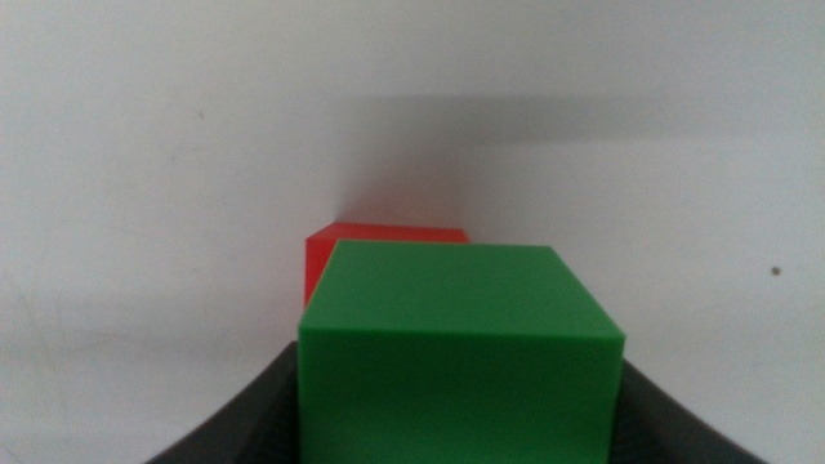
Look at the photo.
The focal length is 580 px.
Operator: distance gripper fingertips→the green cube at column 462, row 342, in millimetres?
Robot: 28 mm.
